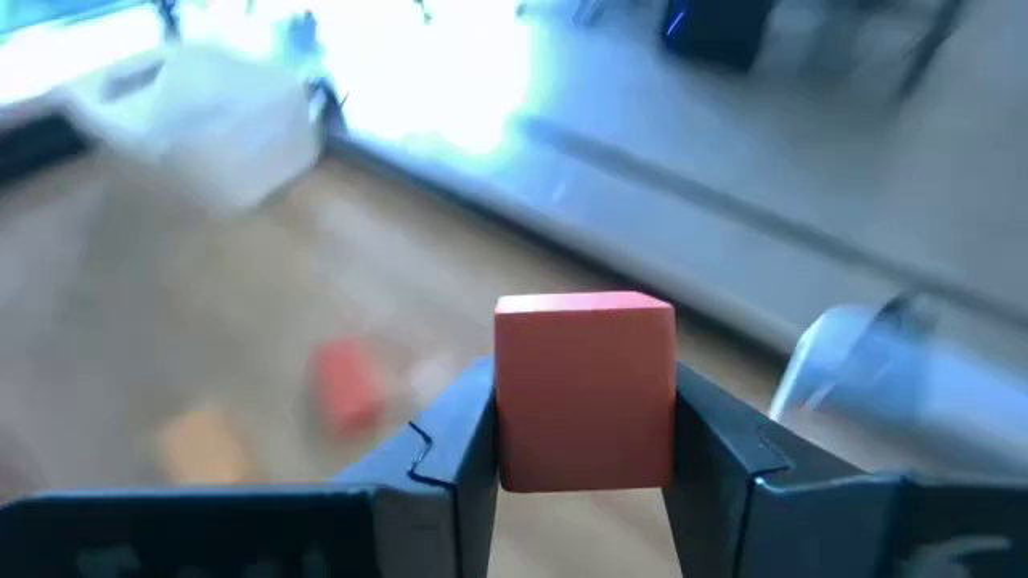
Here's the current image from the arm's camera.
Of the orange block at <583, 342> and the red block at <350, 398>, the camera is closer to the orange block.
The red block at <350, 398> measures 40 millimetres across.
